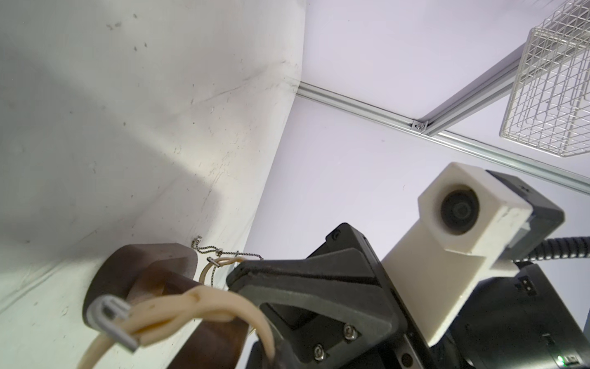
| 3D distance between pixel (65, 105) and pixel (88, 52) | 2.0cm |
| pixel (310, 360) depth (from camera) | 14.5cm |
| pixel (65, 105) camera range | 9.6cm |
| nearest to cam (pixel (384, 99)|pixel (31, 24)) | pixel (31, 24) |
| spatial distance pixel (310, 360) to pixel (55, 315) | 12.7cm |
